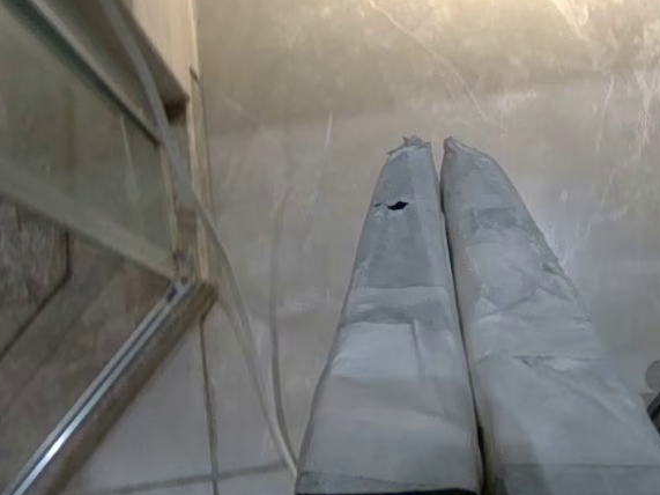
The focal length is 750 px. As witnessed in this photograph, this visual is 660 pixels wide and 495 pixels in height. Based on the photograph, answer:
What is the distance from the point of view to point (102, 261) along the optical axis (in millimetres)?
682

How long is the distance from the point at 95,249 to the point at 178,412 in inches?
6.44

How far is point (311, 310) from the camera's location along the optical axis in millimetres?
683

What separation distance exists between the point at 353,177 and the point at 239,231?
11.7 cm

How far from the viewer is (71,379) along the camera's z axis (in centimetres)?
65.7

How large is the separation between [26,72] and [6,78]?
0.026 meters

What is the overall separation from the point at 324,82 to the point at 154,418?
1.135 feet

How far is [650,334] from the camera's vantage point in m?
0.661

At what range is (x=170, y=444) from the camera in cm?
66.7

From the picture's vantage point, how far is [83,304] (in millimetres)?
675

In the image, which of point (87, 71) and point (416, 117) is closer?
point (87, 71)

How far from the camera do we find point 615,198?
68.6 cm

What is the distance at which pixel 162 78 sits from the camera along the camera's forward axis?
0.617 metres

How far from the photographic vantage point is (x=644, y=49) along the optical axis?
71.1cm

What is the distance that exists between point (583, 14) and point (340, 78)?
251 millimetres

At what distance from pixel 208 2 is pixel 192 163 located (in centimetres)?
17.8

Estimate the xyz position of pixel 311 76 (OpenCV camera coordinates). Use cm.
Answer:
(-1.7, -16.7, 72.5)

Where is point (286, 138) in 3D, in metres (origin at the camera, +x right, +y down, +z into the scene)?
(-0.041, -0.105, 0.715)

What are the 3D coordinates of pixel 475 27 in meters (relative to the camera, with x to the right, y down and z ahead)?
(0.145, -0.219, 0.725)

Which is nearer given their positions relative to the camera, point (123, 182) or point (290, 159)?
point (123, 182)

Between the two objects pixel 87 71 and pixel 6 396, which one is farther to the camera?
pixel 6 396
